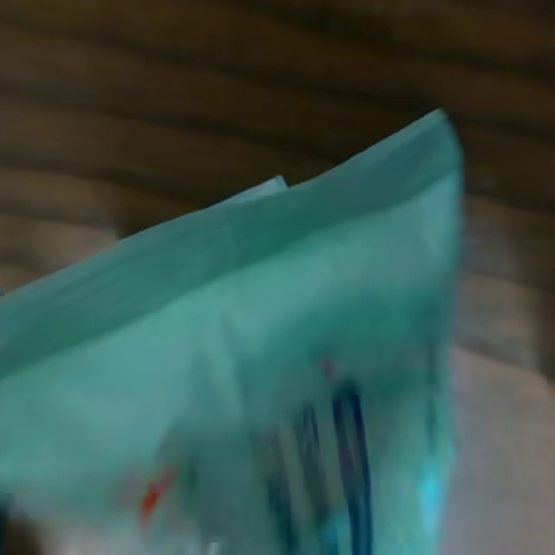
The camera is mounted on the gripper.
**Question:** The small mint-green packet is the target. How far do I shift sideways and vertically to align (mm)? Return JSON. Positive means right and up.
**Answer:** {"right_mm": -6, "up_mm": 33}

